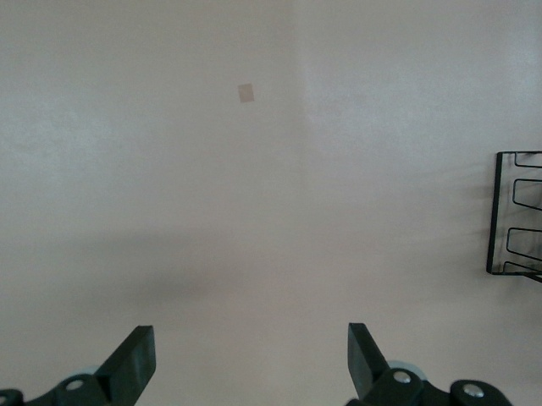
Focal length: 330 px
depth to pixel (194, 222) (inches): 23.0
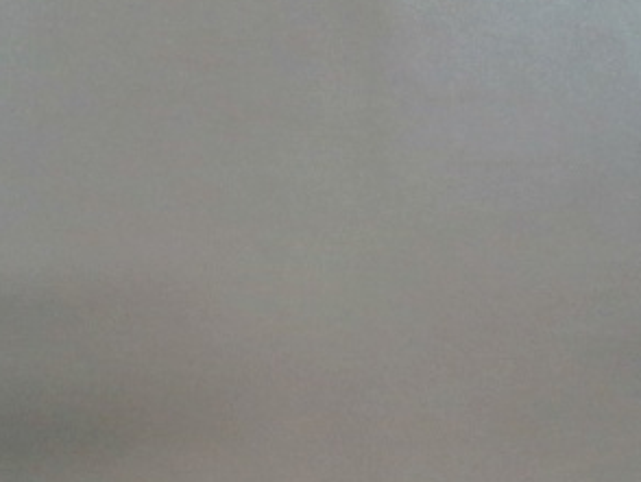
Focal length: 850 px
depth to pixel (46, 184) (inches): 22.5
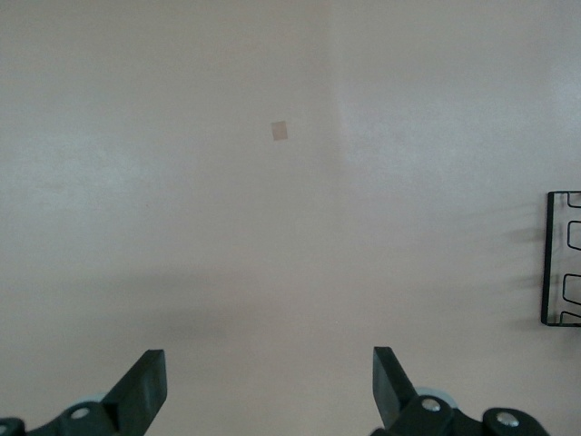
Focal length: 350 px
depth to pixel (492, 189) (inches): 22.9
